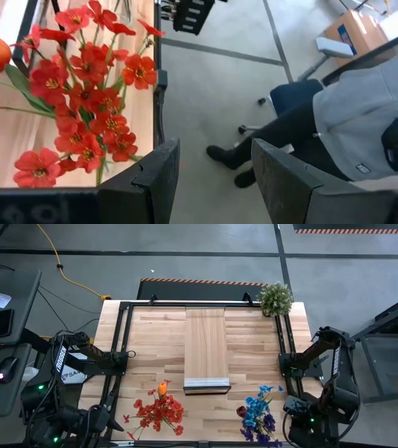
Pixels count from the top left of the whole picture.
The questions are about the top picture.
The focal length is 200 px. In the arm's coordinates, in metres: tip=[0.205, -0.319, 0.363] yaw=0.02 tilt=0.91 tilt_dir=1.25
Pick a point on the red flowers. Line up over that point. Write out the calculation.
Red flowers: pixel (81, 93)
Going straight down, the gripper lands at: (135, 201)
Gap right in the picture ≈ -0.094 m
Gap up in the picture ≈ 0.077 m
Picture right, in the arm's axes = (cos(yaw), sin(yaw)) = (cos(0.02), sin(0.02)) = (1.000, 0.020)
Picture up, in the arm's axes = (-sin(yaw), cos(yaw)) = (-0.020, 1.000)
Move = gap right · picture right + gap up · picture up = -0.094 · (1.000, 0.020) + 0.077 · (-0.020, 1.000) = (-0.096, 0.075) m
New position = tip + move = (0.205, -0.319) + (-0.096, 0.075) = (0.109, -0.244) m
Distance to move = √((-0.096)² + 0.075²) = 0.122 m
Already lined up (within 0.02 m)? 0.122 ≥ 0.02, so no
